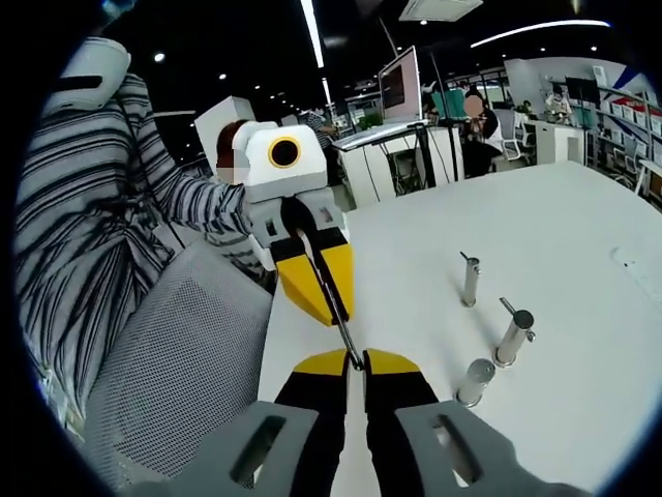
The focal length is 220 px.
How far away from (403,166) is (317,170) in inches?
103.29

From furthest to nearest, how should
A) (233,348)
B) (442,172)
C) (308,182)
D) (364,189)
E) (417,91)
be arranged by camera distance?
(364,189) > (442,172) > (417,91) > (233,348) > (308,182)

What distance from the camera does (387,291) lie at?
28.9 centimetres

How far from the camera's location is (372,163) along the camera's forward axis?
1933mm

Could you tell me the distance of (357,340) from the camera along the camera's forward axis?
238 mm

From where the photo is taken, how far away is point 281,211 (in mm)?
186

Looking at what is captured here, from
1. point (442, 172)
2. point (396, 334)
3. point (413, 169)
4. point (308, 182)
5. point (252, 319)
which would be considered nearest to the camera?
point (308, 182)

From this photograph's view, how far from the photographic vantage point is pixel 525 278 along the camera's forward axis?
21.7cm

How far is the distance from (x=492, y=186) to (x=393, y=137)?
0.998 feet

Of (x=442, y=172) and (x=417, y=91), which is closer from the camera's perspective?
(x=417, y=91)

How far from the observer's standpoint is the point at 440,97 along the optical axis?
1.318 m

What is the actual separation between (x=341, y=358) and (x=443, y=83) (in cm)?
192.6

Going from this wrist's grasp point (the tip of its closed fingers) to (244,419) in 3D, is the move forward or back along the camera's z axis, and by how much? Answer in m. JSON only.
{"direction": "back", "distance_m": 0.080}

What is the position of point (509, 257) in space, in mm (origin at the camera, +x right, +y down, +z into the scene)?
(244, 5, 258)

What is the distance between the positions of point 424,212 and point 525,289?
27.6 cm

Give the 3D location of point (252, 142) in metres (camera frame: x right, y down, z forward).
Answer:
(-0.075, -0.092, 0.153)

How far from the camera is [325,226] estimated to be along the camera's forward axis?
172mm

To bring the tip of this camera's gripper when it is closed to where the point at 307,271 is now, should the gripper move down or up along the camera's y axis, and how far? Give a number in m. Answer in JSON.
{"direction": "up", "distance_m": 0.051}

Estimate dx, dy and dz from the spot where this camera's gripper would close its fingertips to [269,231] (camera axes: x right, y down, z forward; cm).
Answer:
(-6.3, -7.9, 3.9)

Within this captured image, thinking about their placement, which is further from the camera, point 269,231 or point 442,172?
point 442,172

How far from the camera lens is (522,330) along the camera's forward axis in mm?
117

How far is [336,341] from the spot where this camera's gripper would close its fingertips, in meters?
0.127

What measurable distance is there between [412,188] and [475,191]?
218.8 cm

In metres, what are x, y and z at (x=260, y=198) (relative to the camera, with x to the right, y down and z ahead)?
(-0.075, -0.050, 0.181)

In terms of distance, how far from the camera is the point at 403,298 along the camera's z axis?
0.269 metres

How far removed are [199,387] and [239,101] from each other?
4475 mm

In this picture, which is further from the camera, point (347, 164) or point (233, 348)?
point (347, 164)
